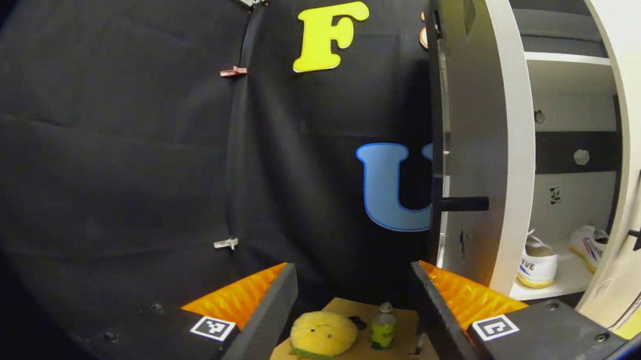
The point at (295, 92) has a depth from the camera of 87.9 centimetres.
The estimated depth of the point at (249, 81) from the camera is 90.5 centimetres.
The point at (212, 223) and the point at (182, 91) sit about 50.9 centimetres from each other.
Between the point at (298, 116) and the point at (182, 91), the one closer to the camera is the point at (182, 91).
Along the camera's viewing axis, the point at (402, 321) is 64.6 centimetres out.
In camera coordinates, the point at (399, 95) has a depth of 74.4 centimetres.
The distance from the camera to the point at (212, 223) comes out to 83.7 centimetres.
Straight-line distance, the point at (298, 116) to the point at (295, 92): 10.5 centimetres.
